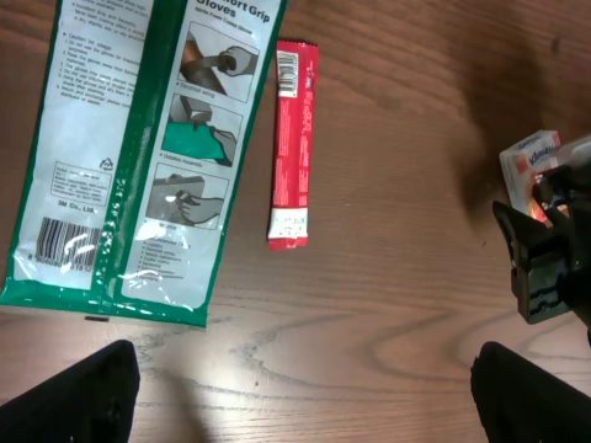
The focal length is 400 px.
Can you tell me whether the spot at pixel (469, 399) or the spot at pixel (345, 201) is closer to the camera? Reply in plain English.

The spot at pixel (345, 201) is closer.

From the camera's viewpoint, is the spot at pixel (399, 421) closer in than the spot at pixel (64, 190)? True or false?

False

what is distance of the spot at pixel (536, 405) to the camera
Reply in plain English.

I'd say 70 millimeters.

